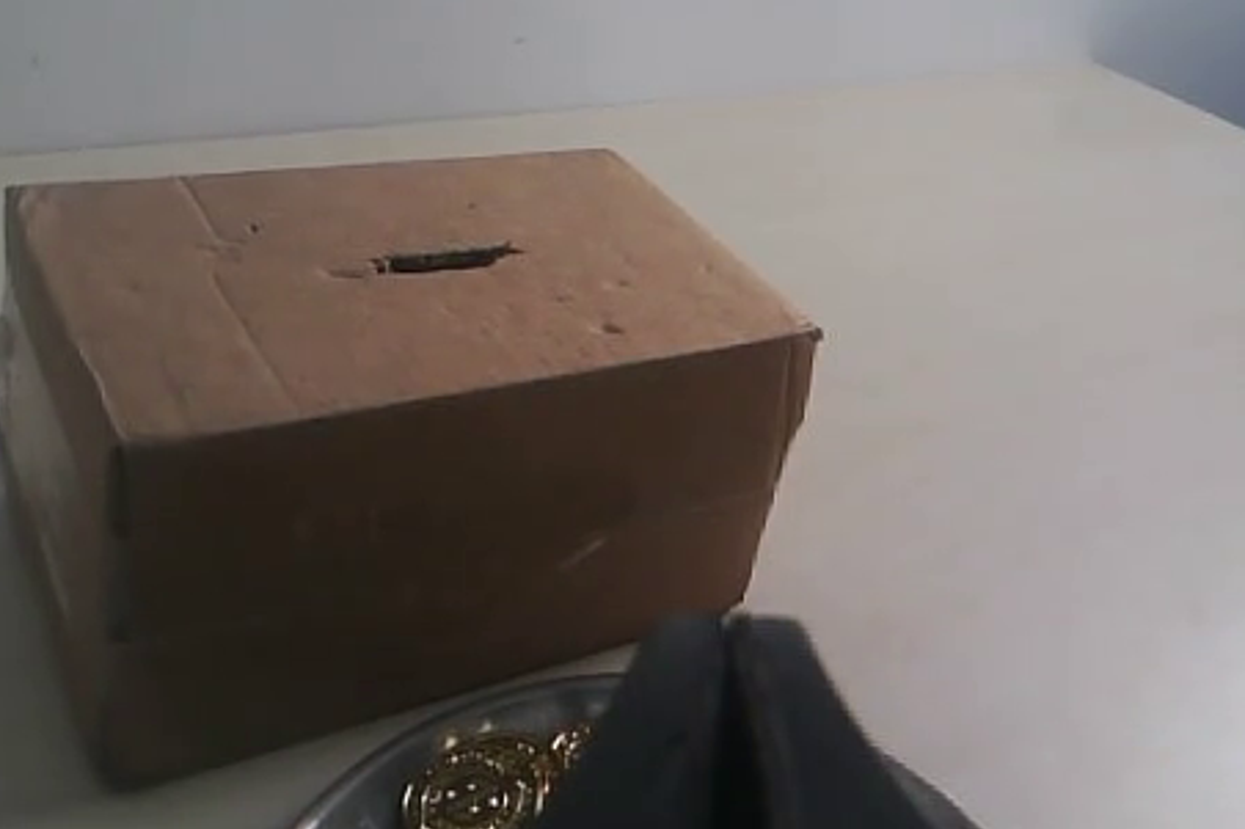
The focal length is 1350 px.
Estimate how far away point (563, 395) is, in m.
0.349
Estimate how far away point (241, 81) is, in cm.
67.2
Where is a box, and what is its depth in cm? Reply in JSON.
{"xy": [389, 436], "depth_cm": 32.5}
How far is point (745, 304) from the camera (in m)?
0.397
